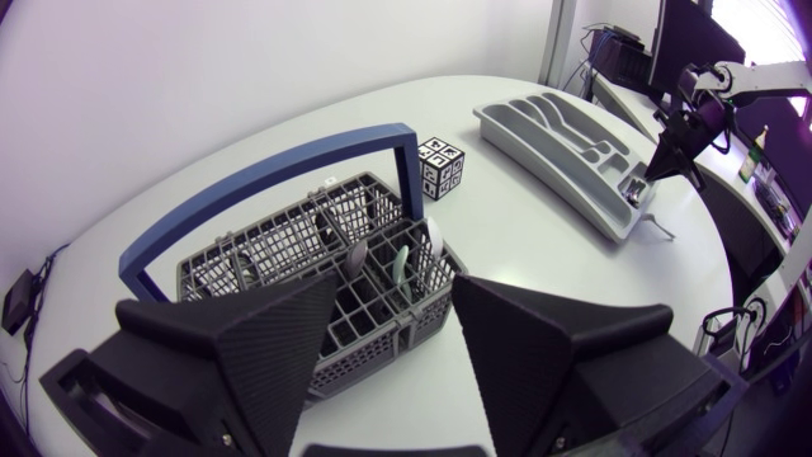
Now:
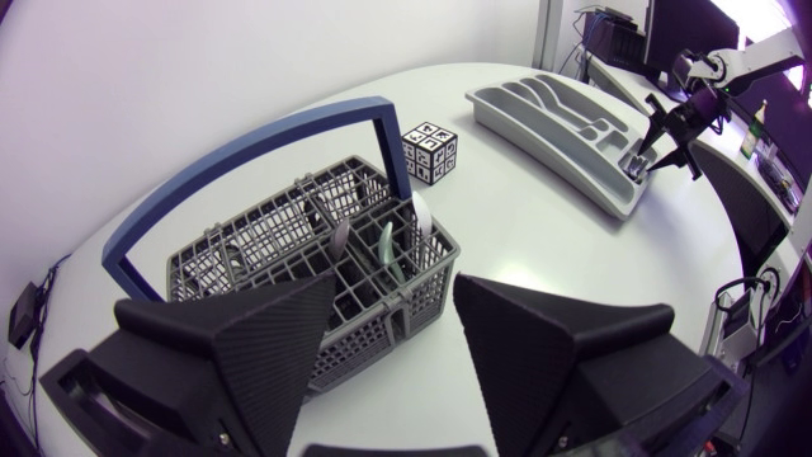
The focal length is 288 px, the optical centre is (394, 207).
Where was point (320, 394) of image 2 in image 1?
[323, 400]
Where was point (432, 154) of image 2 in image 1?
[439, 170]
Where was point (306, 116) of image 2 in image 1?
[332, 142]
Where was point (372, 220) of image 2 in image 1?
[385, 239]
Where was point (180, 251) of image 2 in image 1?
[191, 258]
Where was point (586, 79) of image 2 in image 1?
[590, 96]
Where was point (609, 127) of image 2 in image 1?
[611, 150]
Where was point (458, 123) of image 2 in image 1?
[464, 138]
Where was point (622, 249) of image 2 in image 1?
[616, 272]
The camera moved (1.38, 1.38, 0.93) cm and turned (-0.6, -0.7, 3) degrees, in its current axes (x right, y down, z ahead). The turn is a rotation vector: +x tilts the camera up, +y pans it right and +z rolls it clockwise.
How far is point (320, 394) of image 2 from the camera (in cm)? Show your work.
Match in image 1: (323, 400)
Lens distortion: too large to triangulate
Estimated depth ~ 23.0 cm
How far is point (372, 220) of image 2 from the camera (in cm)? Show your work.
Match in image 1: (385, 239)
Lens distortion: small
With the camera's turn undone = (385, 239) rotated by (0.6, 0.7, -3) degrees = (390, 236)
Parallax in x = 390 - 372 = 18 px
Pixels from centre = 390 - 394 = -4 px
Depth = (focal length * move right - pixels from centre * move ahead) / parallax = (288 * 1.38 - (-4) * 0.93) / 18 = (397.44 - (-3.72)) / 18 = 401.16 / 18 = 22.3 cm
